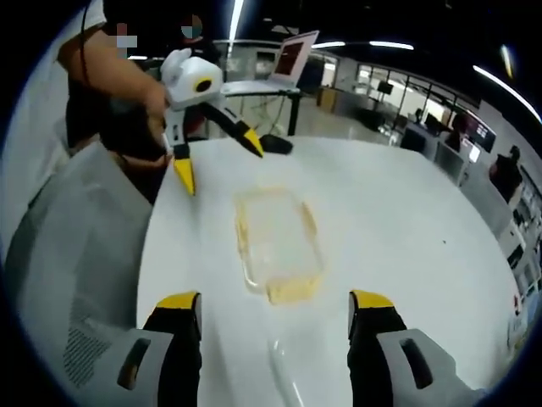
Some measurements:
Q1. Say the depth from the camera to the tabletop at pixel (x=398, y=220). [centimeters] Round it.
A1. ~31 cm

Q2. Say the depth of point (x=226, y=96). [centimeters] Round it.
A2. ~47 cm

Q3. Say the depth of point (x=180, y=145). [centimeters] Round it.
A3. ~21 cm

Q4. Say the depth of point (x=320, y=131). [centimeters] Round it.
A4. ~288 cm

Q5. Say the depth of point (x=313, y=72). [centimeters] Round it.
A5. ~406 cm

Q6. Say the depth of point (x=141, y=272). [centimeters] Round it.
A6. ~19 cm

